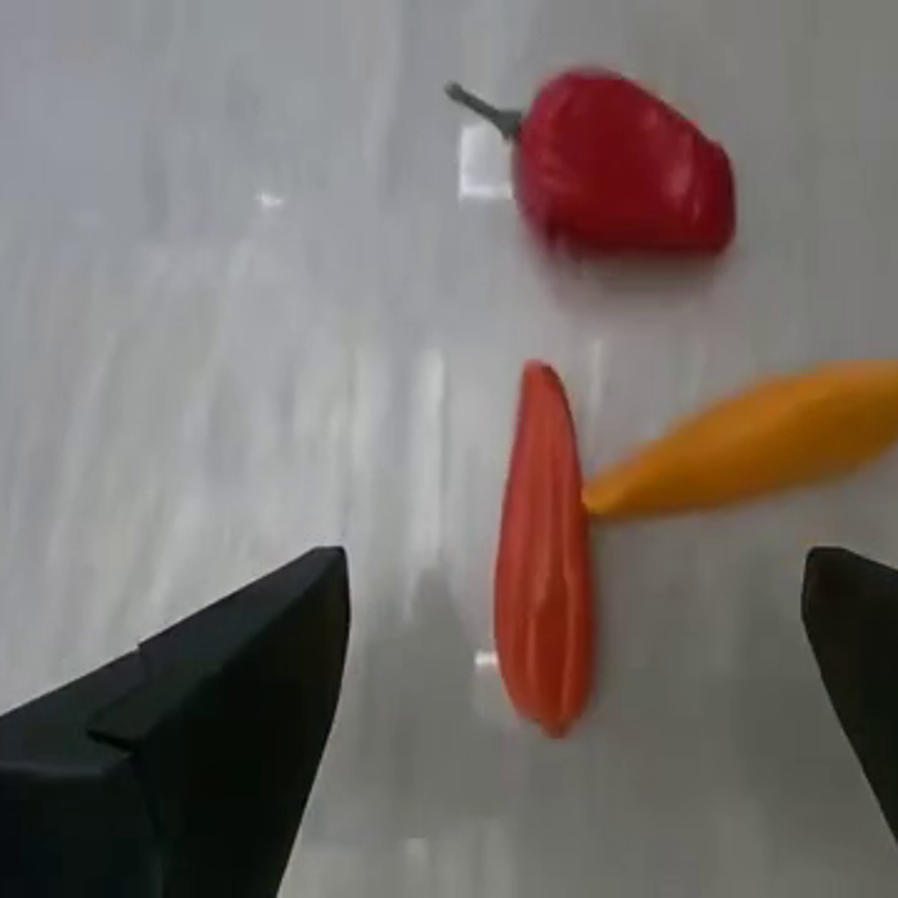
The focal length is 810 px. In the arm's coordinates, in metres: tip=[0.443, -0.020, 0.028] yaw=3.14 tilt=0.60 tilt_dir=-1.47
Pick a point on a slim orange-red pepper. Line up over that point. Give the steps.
Slim orange-red pepper: pixel (545, 555)
Spot straight below the gripper: (581, 605)
Error right in the image ≈ -0.006 m
Error up in the image ≈ 0.008 m
Image right, in the arm's axes = (cos(yaw), sin(yaw)) = (cos(3.14), sin(3.14)) = (-1.000, 0.002)
Image up, in the arm's axes = (-sin(yaw), cos(yaw)) = (-0.002, -1.000)
Move = error right × image right + error up × image up = -0.006 × (-1.000, 0.002) + 0.008 × (-0.002, -1.000) = (0.006, -0.008) m
Target = tip + move = (0.443, -0.020) + (0.006, -0.008) = (0.449, -0.028) m
Distance to move = √(0.006² + (-0.008)²) = 0.010 m
Lined up already (within 0.02 m)? 0.010 < 0.02, so yes
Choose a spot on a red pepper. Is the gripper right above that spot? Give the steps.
Red pepper: pixel (627, 165)
Spot straight below the gripper: (581, 605)
Error right in the image ≈ 0.009 m
Error up in the image ≈ 0.065 m
Image right, in the arm's axes = (cos(yaw), sin(yaw)) = (cos(3.14), sin(3.14)) = (-1.000, 0.002)
Image up, in the arm's axes = (-sin(yaw), cos(yaw)) = (-0.002, -1.000)
Move = error right × image right + error up × image up = 0.009 × (-1.000, 0.002) + 0.065 × (-0.002, -1.000) = (-0.009, -0.065) m
Target = tip + move = (0.443, -0.020) + (-0.009, -0.065) = (0.434, -0.085) m
Distance to move = √((-0.009)² + (-0.065)²) = 0.066 m
Lined up (within 0.02 m)? 0.066 ≥ 0.02, so no
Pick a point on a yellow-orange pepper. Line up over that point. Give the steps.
Yellow-orange pepper: pixel (777, 442)
Spot straight below the gripper: (581, 605)
Error right in the image ≈ 0.030 m
Error up in the image ≈ 0.024 m
Image right, in the arm's axes = (cos(yaw), sin(yaw)) = (cos(3.14), sin(3.14)) = (-1.000, 0.002)
Image up, in the arm's axes = (-sin(yaw), cos(yaw)) = (-0.002, -1.000)
Move = error right × image right + error up × image up = 0.030 × (-1.000, 0.002) + 0.024 × (-0.002, -1.000) = (-0.030, -0.024) m
Target = tip + move = (0.443, -0.020) + (-0.030, -0.024) = (0.413, -0.044) m
Distance to move = √((-0.030)² + (-0.024)²) = 0.038 m
Lined up already (within 0.02 m)? 0.038 ≥ 0.02, so no
